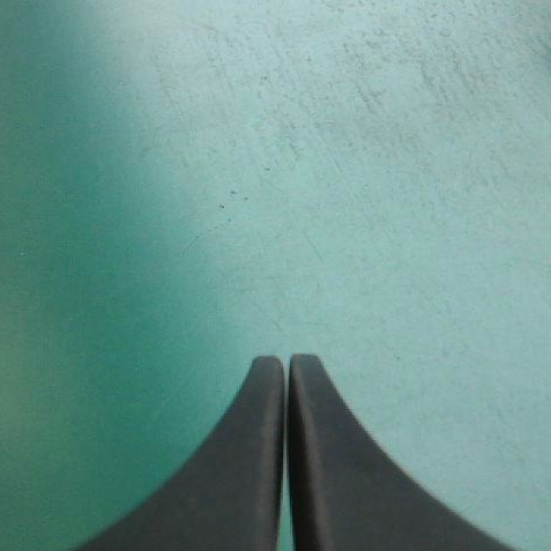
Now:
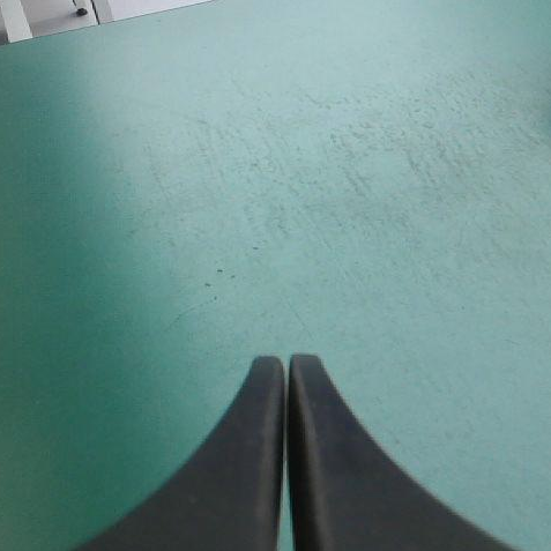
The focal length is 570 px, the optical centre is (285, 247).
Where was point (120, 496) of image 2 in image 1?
[152, 402]
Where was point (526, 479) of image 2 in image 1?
[512, 392]
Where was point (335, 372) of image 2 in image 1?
[343, 293]
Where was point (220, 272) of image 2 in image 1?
[233, 193]
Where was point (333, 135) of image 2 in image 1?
[345, 44]
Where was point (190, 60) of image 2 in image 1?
out of view
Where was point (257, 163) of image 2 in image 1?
[267, 75]
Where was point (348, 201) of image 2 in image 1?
[359, 119]
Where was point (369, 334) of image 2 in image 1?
[375, 257]
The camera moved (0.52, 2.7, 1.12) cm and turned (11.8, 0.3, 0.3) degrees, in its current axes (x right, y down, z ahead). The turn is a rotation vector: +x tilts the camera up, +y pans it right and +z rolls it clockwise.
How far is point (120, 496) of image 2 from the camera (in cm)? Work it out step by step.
In image 1: (152, 402)
Lens distortion: small
Corrected for the turn = (152, 402) rotated by (-11.8, -0.3, -0.3) degrees = (139, 539)
Shift in y = 539 - 496 = 43 px
Pixels from centre = 539 - 247 = 292 px
Depth = (focal length * move down - pixels from centre * move ahead) / shift = (570 * 2.7 - 292 * 1.12) / 43 = (1539 - 327.04) / 43 = 1211.96 / 43 = 28.2 cm
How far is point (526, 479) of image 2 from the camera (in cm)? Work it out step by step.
In image 1: (512, 392)
Lens distortion: small
Corrected for the turn = (512, 392) rotated by (-11.8, -0.3, -0.3) degrees = (527, 524)
Shift in y = 524 - 479 = 45 px
Pixels from centre = 524 - 247 = 277 px
Depth = (focal length * move down - pixels from centre * move ahead) / shift = (570 * 2.7 - 277 * 1.12) / 45 = (1539 - 310.24) / 45 = 1228.76 / 45 = 27.3 cm
